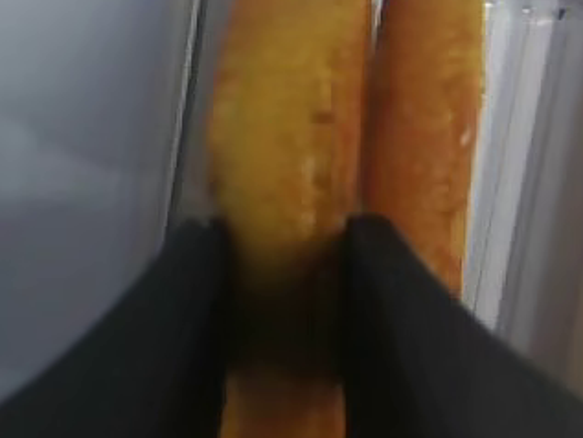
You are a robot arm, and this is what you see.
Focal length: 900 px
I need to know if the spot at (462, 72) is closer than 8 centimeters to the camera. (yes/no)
No
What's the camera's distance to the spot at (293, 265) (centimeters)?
Around 11 centimeters
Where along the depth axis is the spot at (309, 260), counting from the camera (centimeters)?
Around 11 centimeters
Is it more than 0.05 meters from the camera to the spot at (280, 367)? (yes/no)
Yes
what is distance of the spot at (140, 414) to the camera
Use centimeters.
Around 7 centimeters
